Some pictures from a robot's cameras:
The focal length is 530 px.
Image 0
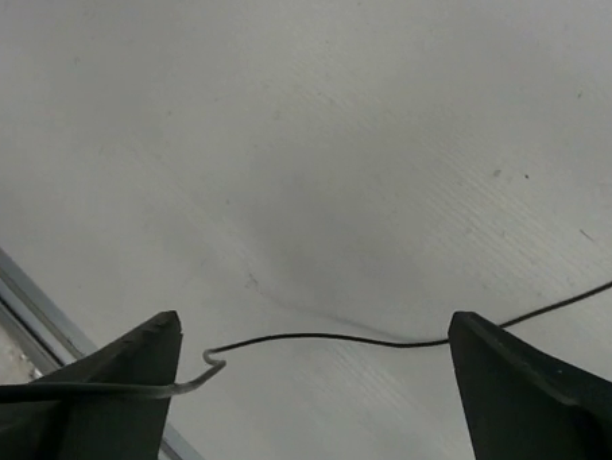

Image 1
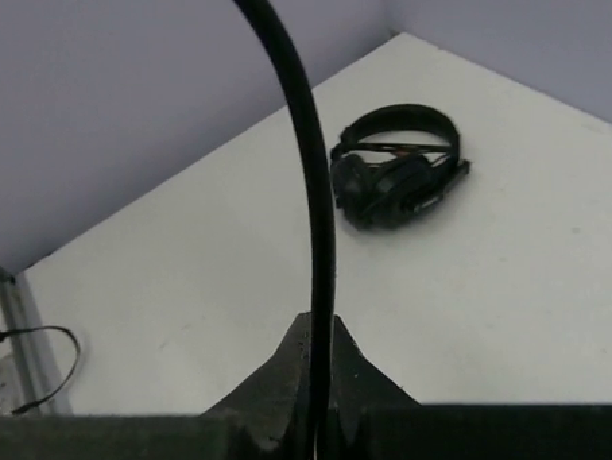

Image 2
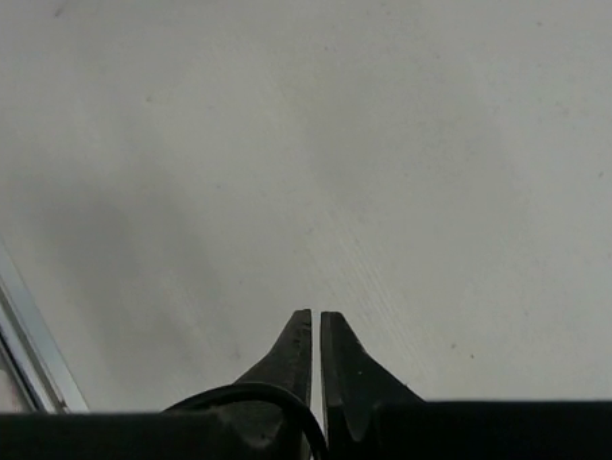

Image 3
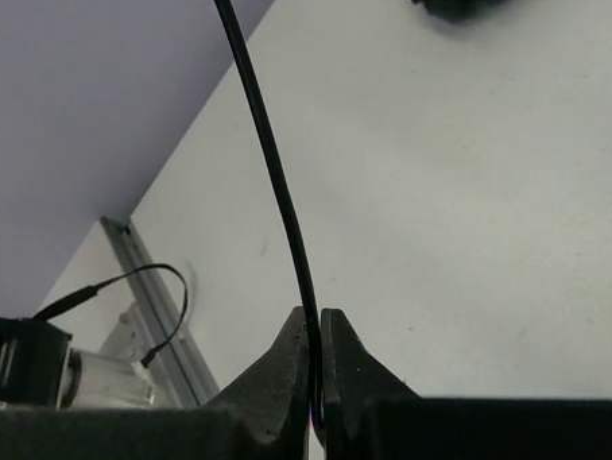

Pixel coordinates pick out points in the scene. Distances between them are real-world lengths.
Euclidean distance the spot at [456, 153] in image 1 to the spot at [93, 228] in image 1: 51.3 cm
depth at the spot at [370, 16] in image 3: 52.0 cm
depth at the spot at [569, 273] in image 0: 30.5 cm
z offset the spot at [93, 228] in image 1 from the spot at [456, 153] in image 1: 14.6 cm
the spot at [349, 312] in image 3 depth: 40.5 cm
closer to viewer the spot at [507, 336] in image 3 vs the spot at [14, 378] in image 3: The spot at [507, 336] in image 3
